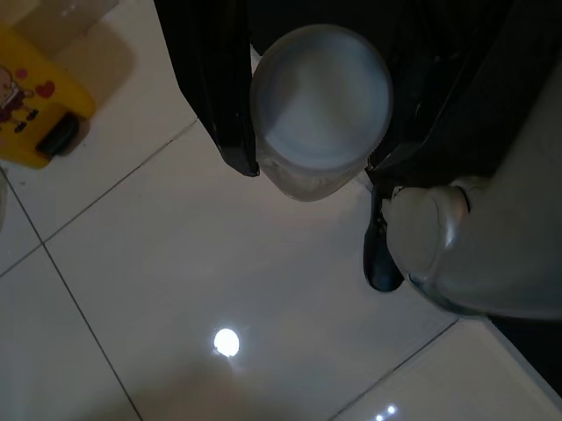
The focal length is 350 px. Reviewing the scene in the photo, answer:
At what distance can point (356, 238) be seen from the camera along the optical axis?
1.965ft

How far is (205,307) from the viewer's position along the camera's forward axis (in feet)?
2.00

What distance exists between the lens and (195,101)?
76mm

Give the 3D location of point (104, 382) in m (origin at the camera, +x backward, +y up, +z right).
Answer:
(-0.622, -0.301, -0.320)

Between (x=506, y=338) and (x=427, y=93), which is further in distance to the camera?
(x=506, y=338)

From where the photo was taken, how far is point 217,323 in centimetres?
60.5

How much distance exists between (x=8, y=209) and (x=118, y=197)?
0.24 meters

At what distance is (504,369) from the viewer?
0.54m

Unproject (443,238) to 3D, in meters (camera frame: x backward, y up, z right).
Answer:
(-0.236, -0.015, 0.110)

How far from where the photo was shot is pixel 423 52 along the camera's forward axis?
7.1cm

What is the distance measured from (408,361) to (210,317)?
1.114 feet

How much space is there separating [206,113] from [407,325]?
0.58 meters

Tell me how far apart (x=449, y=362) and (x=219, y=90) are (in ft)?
2.01

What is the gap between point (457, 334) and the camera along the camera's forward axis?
0.55 m

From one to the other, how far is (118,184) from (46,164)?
0.551 feet

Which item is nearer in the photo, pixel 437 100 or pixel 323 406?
pixel 437 100

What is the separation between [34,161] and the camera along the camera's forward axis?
671mm

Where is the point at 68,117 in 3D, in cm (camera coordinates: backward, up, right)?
(-66.0, 19.1, -40.9)

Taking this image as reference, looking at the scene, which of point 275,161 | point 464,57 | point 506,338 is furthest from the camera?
point 506,338

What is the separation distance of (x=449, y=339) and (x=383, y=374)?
119 mm

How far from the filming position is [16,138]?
60.6cm

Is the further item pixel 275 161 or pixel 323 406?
pixel 323 406

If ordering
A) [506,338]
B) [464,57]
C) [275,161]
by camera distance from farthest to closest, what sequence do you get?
[506,338], [275,161], [464,57]
